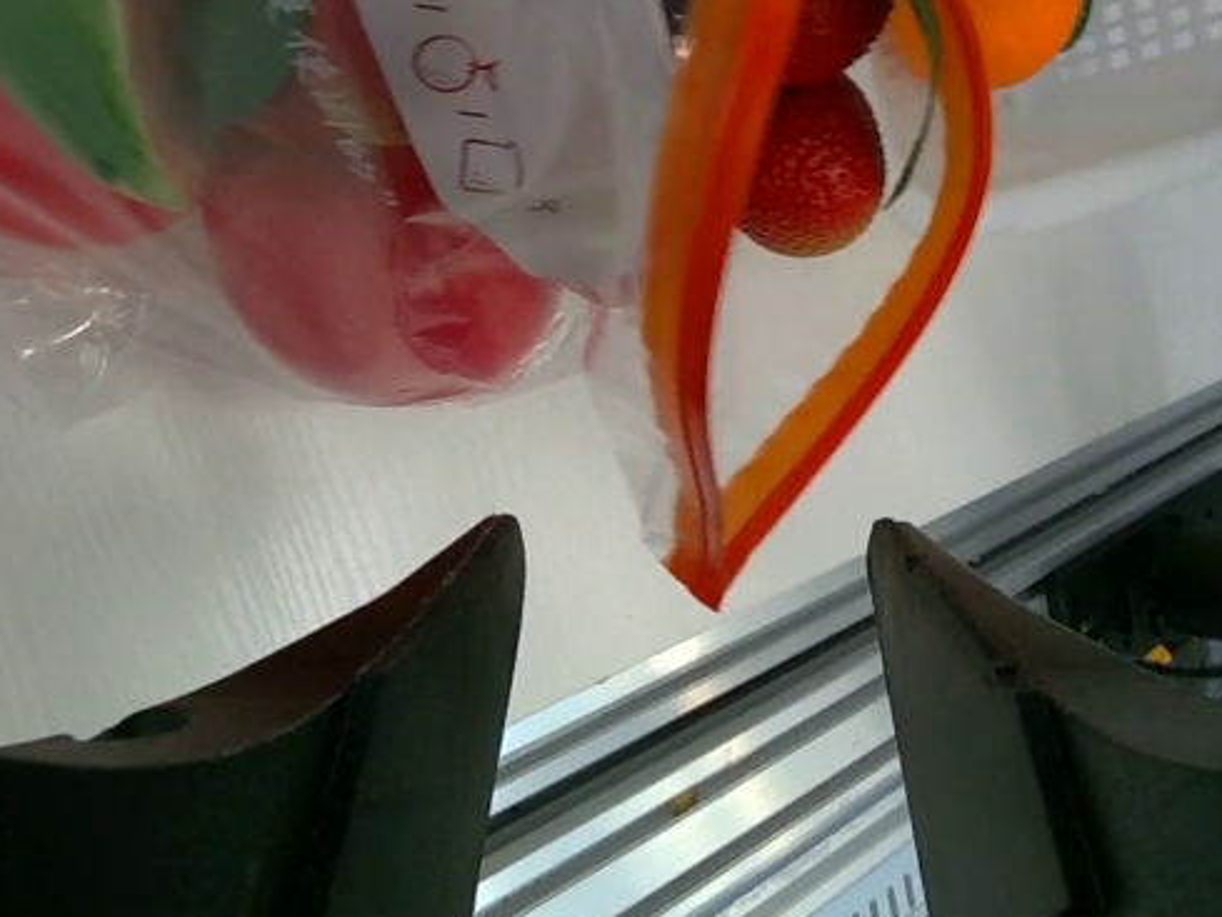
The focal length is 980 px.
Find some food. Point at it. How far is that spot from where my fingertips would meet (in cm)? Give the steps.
Where the fingertips would meet: pixel (703, 550), depth ≈ 14.9 cm
Food: pixel (820, 171), depth ≈ 20.1 cm
Forward = object depth - fingertip depth = 20.1 - 14.9 = 5.2 cm
Right of the fingertips ≈ 2.4 cm
Down from the fingertips ≈ -7.2 cm
Distance = sqrt(forward^2 + right^2 + down^2) = sqrt(5.2^2 + 2.4^2 + (-7.2)^2) = 9.2 cm
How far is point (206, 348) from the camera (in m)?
0.267
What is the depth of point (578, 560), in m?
0.336
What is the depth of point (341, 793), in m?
0.076
